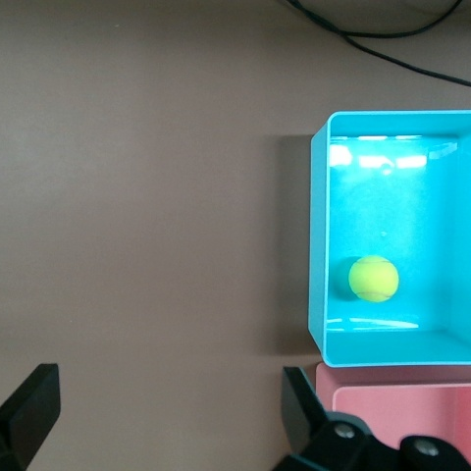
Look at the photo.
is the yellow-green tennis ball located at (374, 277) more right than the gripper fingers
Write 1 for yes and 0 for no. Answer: 1
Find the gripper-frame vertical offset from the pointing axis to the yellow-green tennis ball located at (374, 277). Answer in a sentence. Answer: The up/down offset of the yellow-green tennis ball located at (374, 277) from the tool axis, in the gripper's own frame, is 35 millimetres down.
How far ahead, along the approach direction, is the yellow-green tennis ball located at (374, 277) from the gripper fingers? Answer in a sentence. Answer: Along where the gripper points, the separation between its tips and the yellow-green tennis ball located at (374, 277) is 345 millimetres.
